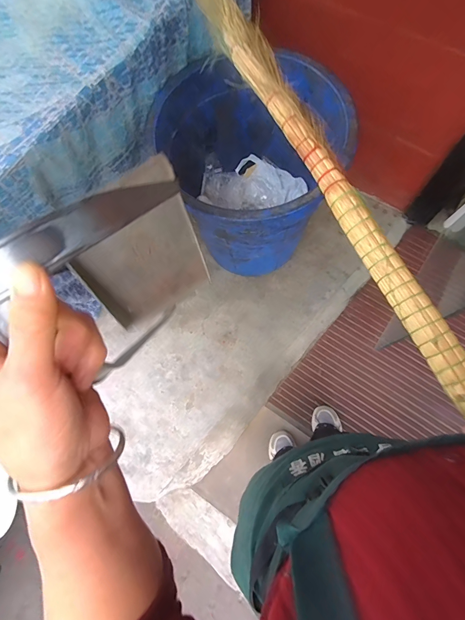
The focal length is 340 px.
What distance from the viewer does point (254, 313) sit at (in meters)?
1.33

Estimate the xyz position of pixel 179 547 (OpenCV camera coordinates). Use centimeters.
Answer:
(-19.8, 88.5, 125.1)

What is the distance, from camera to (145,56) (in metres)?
0.81

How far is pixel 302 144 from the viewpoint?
491mm

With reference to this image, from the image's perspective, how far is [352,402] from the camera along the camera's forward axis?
1.24 metres

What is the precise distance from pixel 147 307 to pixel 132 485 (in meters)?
0.68

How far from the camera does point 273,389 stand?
4.112 feet

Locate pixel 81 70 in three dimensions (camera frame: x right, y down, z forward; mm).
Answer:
(-341, -540, 758)

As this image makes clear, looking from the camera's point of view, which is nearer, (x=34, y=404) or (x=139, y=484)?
(x=34, y=404)

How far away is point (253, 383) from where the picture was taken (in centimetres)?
123.7

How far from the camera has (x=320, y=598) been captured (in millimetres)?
159

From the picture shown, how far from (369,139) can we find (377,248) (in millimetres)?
941

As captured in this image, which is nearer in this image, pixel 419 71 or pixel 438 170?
pixel 419 71

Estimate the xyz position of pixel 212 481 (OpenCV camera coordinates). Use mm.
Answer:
(-71, 613, 1204)

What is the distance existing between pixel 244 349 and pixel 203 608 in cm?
88.3

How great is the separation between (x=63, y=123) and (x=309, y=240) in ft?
2.94

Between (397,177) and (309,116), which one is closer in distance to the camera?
(309,116)

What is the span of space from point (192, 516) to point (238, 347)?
2.053 feet

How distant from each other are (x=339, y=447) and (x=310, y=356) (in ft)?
2.27

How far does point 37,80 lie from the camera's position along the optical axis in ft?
2.50

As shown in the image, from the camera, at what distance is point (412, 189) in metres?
1.25

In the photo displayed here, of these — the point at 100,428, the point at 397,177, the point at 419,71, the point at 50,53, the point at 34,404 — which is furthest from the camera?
the point at 397,177

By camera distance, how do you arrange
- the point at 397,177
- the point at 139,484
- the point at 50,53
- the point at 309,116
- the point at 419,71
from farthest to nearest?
the point at 397,177, the point at 139,484, the point at 419,71, the point at 50,53, the point at 309,116
